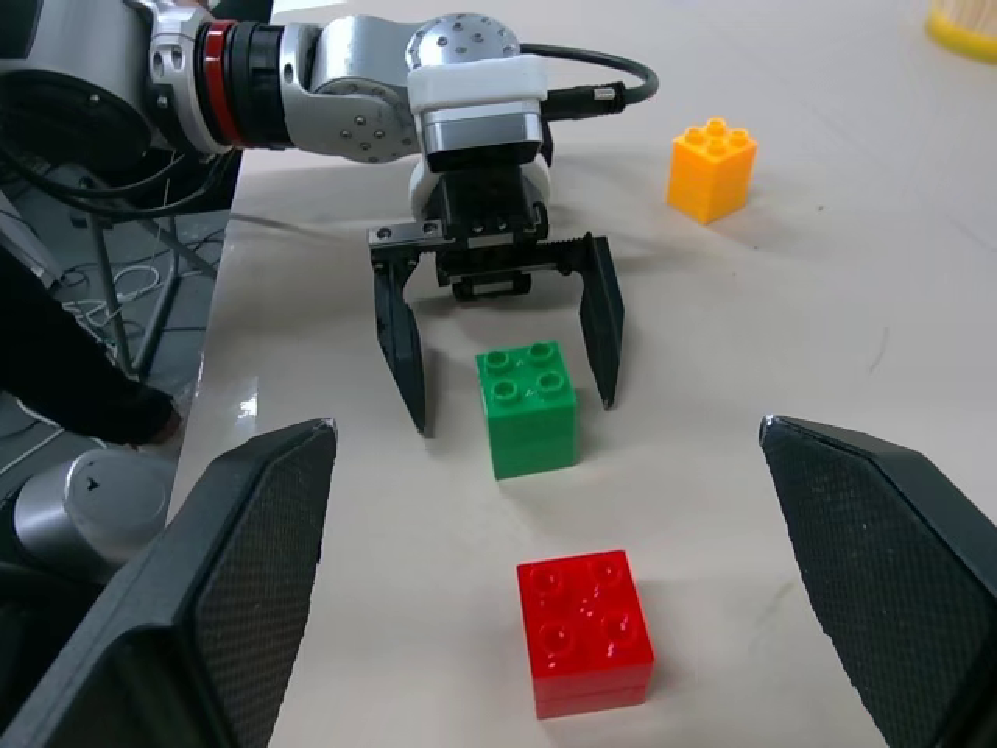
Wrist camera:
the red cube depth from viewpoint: 15.9 centimetres
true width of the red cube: 3.2 centimetres
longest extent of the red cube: 4.6 centimetres
